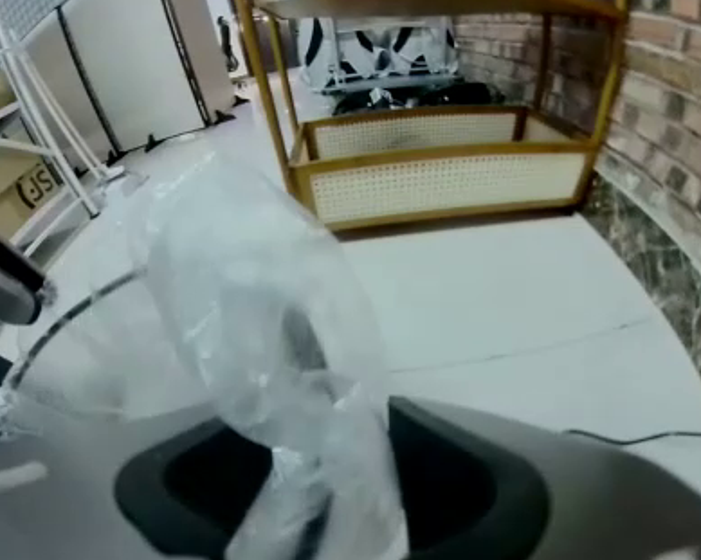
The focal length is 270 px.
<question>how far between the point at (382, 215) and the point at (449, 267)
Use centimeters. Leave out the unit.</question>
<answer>16.0</answer>
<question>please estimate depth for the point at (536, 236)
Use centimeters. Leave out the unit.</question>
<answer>52.4</answer>
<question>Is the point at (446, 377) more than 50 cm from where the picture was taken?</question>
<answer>Nope</answer>
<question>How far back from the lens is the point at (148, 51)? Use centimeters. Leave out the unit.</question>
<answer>111.2</answer>
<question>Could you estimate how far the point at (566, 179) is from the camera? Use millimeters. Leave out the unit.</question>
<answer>478</answer>
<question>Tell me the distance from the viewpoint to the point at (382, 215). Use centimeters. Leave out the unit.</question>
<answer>52.0</answer>
